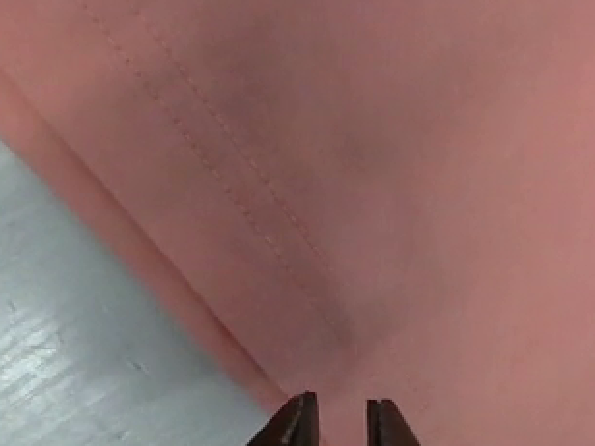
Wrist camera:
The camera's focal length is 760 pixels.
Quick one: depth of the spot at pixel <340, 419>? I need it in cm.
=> Estimated at 17.0 centimeters.
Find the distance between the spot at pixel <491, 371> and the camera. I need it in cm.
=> It's 17.6 centimeters away.
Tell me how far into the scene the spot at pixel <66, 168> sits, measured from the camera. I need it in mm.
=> The camera is 142 millimeters from the spot at pixel <66, 168>.
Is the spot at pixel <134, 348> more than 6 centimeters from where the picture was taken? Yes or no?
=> yes
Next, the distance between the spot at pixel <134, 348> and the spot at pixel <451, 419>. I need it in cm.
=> Just about 7.7 centimeters.
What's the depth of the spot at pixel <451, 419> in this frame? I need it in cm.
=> The depth is 17.7 centimeters.
